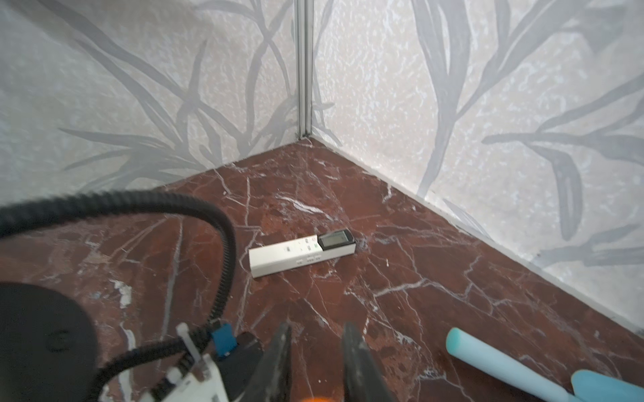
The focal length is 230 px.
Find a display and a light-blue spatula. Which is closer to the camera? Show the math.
Display: at (335, 239), depth: about 33.4 cm
Light-blue spatula: at (505, 369), depth: about 21.9 cm
Depths: 21.9 < 33.4
Closer to the camera: light-blue spatula
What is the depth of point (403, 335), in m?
0.262
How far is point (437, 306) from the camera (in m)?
0.288
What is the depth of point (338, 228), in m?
0.386
